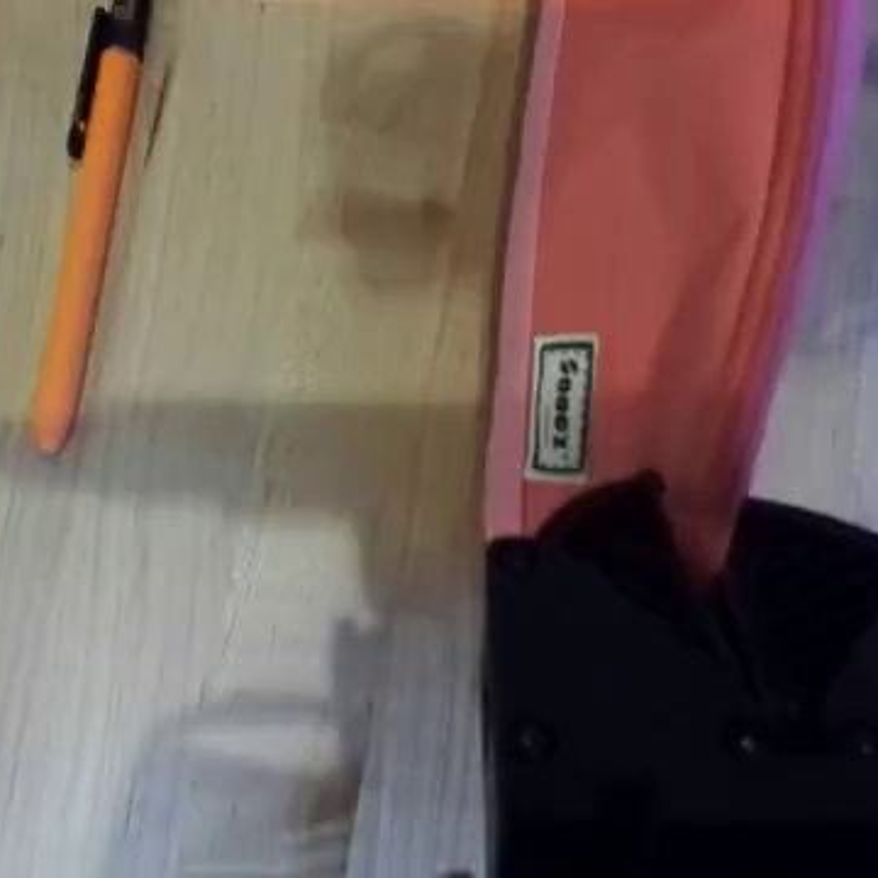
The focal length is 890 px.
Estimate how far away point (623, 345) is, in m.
0.193
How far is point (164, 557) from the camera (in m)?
0.247
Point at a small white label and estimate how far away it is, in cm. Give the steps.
Location: (564, 406)
Edge pixels: (557, 480), (566, 334)
Size in pixels = √((566 - 557)² + (480 - 334)²) = 146 px
Real size ≈ 3.4 cm
Depth = focal length · real size / size in pixels = 890 · 3.4 / 146 = 20.7 cm
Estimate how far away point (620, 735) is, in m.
0.123
